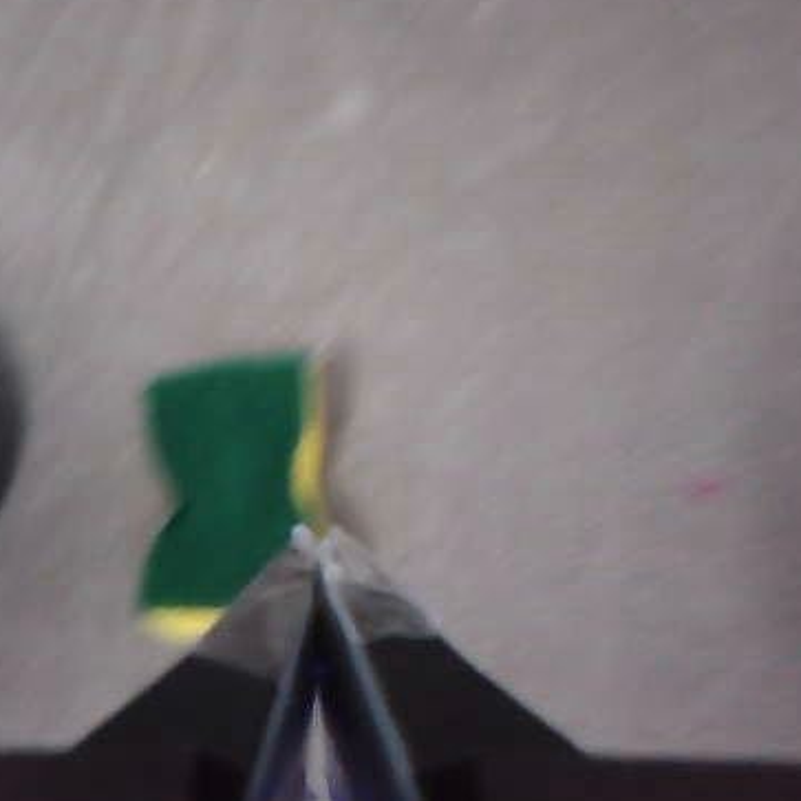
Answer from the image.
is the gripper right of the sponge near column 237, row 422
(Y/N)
Y
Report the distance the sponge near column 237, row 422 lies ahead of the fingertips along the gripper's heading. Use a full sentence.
The approach-axis offset between the TCP and the sponge near column 237, row 422 is 23.0 cm.
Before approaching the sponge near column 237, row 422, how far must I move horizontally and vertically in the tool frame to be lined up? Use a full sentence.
To line the gripper up with the sponge near column 237, row 422 in its own frame, it should move 3.1 cm left and 8.3 cm down.
